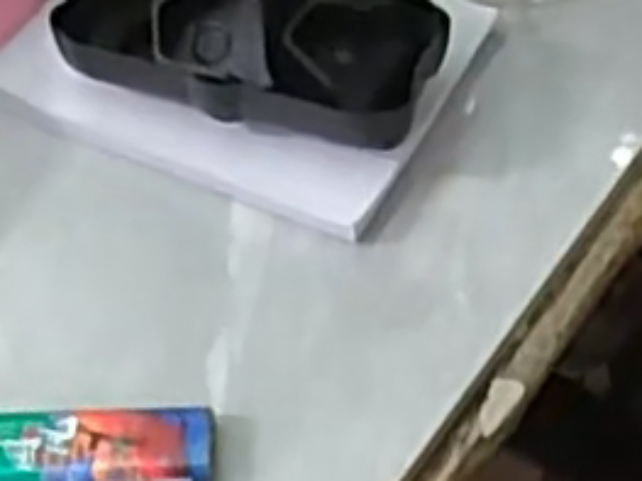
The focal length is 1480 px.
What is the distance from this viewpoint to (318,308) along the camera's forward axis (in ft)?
1.313

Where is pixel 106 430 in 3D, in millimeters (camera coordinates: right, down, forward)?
(-54, 48, 368)

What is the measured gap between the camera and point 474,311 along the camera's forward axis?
1.299 feet

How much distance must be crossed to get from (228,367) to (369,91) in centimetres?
8.5

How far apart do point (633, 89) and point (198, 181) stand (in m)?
0.134

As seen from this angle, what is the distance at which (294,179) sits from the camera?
0.423 m

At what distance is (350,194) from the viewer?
41.6 centimetres

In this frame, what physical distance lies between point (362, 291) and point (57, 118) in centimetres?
11.3

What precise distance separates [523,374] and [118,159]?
0.136 meters

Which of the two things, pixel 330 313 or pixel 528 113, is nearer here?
pixel 330 313

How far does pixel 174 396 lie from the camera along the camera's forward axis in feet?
1.265

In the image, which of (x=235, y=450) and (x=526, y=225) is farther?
(x=526, y=225)

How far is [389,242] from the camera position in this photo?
413mm

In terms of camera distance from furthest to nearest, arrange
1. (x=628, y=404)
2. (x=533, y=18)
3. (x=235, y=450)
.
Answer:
(x=628, y=404)
(x=533, y=18)
(x=235, y=450)

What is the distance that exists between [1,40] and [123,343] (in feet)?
0.366

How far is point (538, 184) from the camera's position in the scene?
0.424 metres

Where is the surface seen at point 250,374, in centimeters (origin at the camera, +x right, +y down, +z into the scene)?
(-1.9, 3.5, 38.9)

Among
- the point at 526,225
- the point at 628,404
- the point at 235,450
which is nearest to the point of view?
the point at 235,450

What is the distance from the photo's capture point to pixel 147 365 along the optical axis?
15.54 inches

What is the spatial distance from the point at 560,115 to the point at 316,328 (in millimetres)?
104

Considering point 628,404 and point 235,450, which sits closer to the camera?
point 235,450

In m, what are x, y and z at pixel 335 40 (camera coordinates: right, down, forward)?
(0.004, -0.057, 0.423)

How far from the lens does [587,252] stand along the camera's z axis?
0.421 meters
